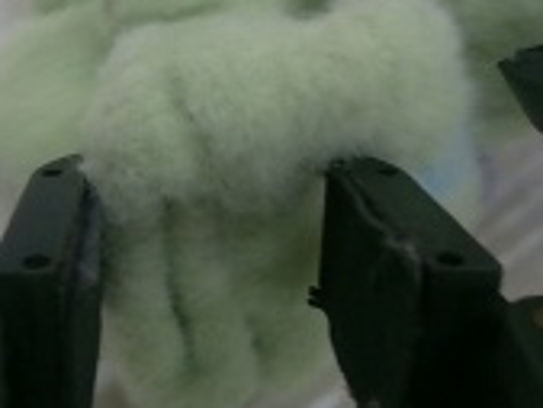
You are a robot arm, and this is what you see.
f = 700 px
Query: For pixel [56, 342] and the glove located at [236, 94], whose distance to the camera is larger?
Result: the glove located at [236, 94]
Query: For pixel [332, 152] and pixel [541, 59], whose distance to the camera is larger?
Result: pixel [541, 59]
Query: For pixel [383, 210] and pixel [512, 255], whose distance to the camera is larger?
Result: pixel [512, 255]
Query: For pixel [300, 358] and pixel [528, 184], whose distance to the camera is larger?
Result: pixel [528, 184]
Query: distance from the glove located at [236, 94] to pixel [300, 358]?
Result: 4.7cm
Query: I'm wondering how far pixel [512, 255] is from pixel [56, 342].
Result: 15.2cm
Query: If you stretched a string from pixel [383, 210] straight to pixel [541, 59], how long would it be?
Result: 5.7cm
